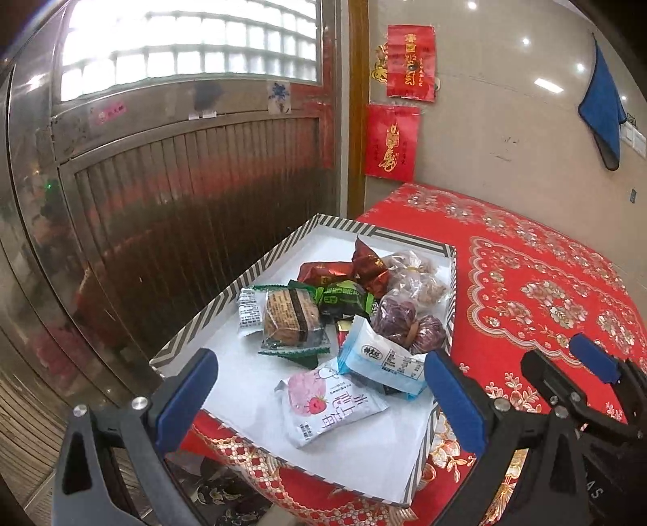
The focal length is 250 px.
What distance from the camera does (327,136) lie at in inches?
25.87

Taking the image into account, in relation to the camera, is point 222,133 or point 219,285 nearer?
point 222,133

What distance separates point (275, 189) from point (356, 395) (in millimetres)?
511

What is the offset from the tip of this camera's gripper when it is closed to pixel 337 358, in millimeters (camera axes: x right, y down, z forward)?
(15, 36, 81)

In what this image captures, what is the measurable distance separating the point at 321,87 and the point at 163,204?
0.526 meters

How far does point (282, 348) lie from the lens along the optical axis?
0.205 meters

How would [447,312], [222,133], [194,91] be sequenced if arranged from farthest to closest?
1. [222,133]
2. [194,91]
3. [447,312]

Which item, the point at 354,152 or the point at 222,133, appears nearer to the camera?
the point at 222,133

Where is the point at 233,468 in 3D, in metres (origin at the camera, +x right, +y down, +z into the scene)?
(-0.066, 0.146, 0.140)

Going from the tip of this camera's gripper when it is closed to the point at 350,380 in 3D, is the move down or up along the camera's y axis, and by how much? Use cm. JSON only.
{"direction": "down", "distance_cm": 4.9}

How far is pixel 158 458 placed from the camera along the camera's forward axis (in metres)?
0.040

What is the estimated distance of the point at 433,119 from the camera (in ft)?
1.967

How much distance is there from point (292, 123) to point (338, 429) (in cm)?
61.0

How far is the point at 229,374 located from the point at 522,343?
332 millimetres

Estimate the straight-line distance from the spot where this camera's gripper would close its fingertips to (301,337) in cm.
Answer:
7.5

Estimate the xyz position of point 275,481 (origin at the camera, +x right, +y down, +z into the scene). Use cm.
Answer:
(-3.3, 15.0, 13.5)

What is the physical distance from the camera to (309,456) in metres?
0.151

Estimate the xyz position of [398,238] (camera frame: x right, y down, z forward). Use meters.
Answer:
(0.118, -0.059, 0.356)

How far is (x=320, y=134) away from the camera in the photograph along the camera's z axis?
24.60 inches

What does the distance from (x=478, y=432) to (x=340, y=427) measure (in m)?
0.137

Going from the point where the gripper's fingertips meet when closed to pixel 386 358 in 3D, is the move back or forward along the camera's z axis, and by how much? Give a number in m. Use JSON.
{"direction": "forward", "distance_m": 0.045}

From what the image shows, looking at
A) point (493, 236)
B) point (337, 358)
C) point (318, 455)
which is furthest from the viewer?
point (493, 236)

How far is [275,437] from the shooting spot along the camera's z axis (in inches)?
6.40

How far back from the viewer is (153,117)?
0.822ft

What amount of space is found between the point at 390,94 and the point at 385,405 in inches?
33.18

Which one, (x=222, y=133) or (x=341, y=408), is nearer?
(x=341, y=408)

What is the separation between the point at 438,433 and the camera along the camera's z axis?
15.9 centimetres
